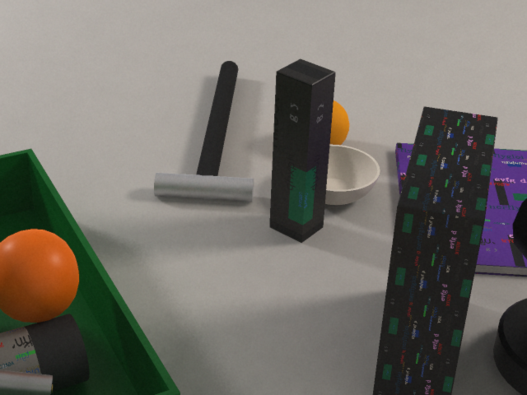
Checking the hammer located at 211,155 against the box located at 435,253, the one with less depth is the box.
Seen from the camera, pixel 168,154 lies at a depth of 118.0cm.
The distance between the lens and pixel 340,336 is 91.3cm.
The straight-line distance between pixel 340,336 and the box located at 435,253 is 20.1cm.
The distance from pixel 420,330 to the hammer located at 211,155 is 42.3cm.
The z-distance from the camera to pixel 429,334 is 78.6cm.
